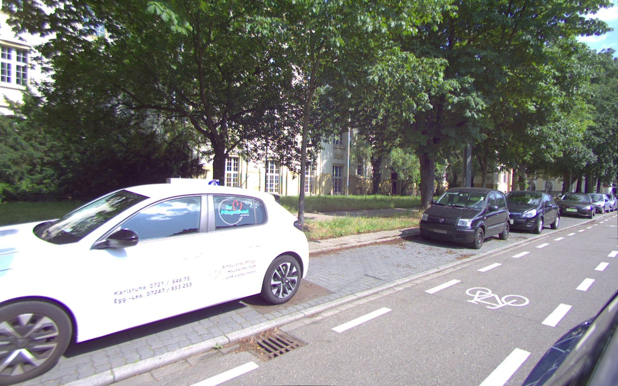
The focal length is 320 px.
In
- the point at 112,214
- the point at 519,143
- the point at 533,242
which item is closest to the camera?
the point at 112,214

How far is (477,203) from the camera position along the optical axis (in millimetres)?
10312

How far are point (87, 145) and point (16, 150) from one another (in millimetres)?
5187

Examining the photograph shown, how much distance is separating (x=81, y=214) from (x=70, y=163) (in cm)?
1519

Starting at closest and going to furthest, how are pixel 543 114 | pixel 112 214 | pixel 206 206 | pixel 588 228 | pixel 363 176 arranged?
pixel 112 214 → pixel 206 206 → pixel 588 228 → pixel 543 114 → pixel 363 176

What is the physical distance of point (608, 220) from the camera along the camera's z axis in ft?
57.4

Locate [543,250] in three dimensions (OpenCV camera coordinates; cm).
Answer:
(610, 149, 817)

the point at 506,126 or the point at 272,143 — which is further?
the point at 506,126

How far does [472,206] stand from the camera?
8.53m

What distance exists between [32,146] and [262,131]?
13.2 m

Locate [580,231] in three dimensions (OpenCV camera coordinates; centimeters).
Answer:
(1055, 155, 1223)

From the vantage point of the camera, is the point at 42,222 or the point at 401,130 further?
the point at 401,130

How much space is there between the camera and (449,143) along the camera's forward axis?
42.7 feet

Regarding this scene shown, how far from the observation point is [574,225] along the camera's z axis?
14.2m

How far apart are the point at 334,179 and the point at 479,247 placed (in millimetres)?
27422

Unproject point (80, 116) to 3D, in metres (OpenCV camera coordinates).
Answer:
(-7.65, -2.39, 10.91)

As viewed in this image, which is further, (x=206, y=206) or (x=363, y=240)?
(x=363, y=240)

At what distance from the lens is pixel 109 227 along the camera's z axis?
2864mm

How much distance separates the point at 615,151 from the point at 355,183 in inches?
947

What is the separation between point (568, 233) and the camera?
11345mm

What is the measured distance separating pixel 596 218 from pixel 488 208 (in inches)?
607

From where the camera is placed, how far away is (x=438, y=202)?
9221 millimetres

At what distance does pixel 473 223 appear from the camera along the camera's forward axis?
313 inches
